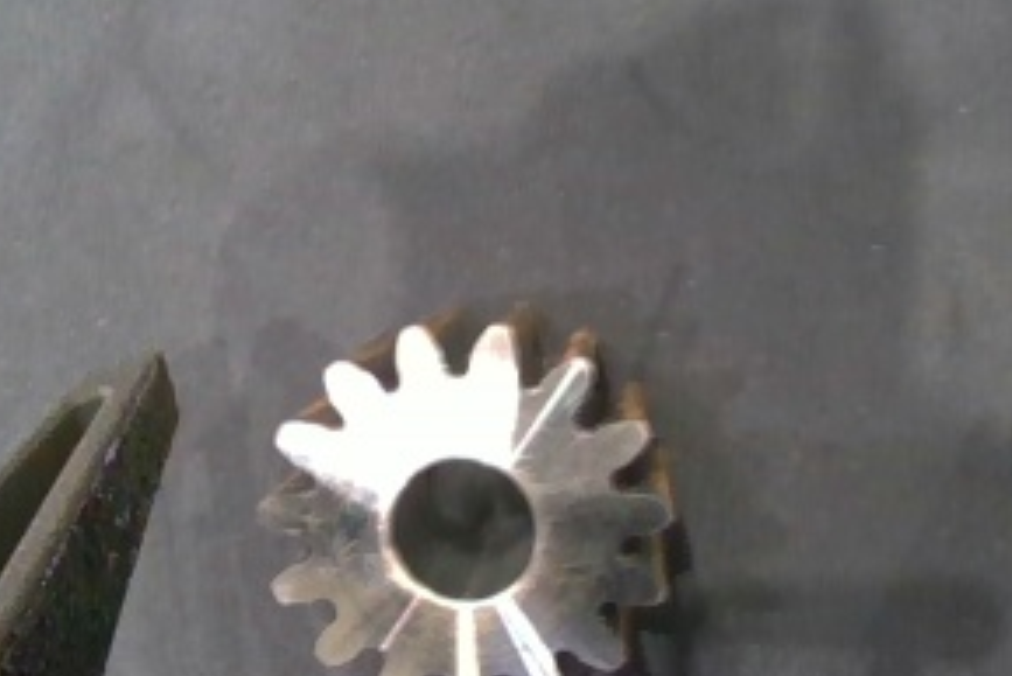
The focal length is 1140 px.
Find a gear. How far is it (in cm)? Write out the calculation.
Position in the image: (404, 534)
Edge pixels: (286, 531), (670, 516)
Size in the image = √((670 - 286)² + (531 - 516)²) = 384 px
Physical size ≈ 4.0 cm
Distance from the camera = focal length × physical size / size in the image = 1140 × 4.0 / 384 = 11.9 cm
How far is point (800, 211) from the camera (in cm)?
13.0
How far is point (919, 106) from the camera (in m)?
0.127
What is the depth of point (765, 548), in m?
0.138
